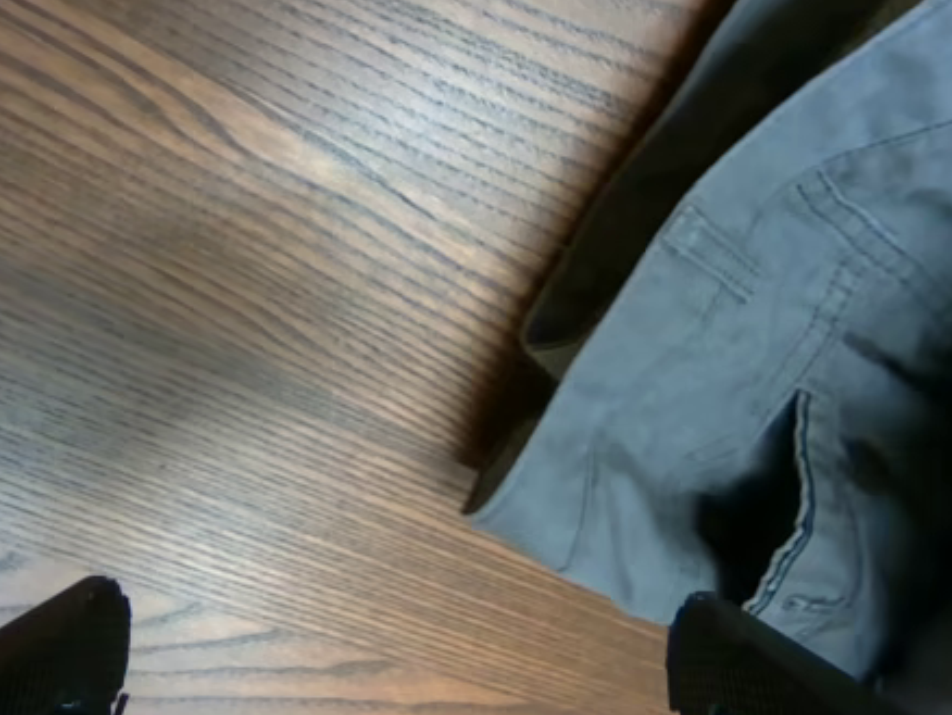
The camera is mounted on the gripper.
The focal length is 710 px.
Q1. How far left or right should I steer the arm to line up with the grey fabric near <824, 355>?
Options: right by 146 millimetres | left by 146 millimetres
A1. right by 146 millimetres

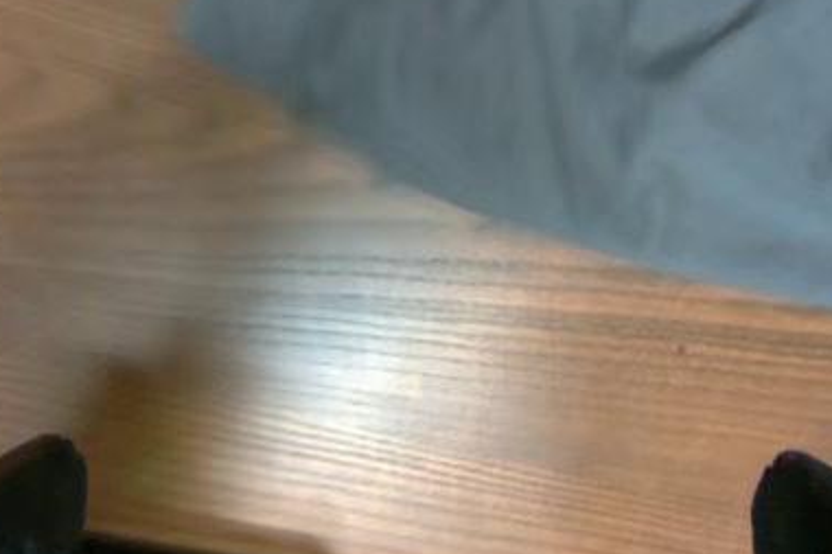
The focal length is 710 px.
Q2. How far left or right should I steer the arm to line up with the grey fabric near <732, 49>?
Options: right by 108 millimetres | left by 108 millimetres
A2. right by 108 millimetres

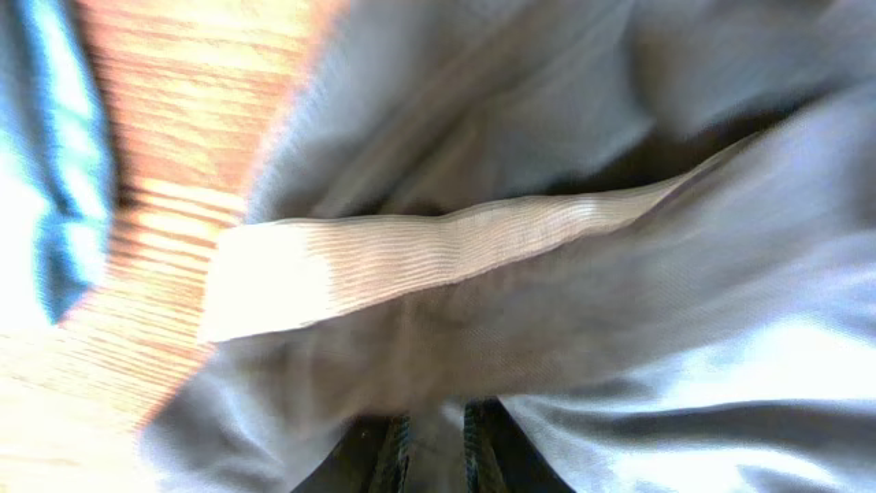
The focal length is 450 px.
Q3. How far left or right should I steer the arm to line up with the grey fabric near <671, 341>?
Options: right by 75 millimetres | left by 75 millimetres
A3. right by 75 millimetres

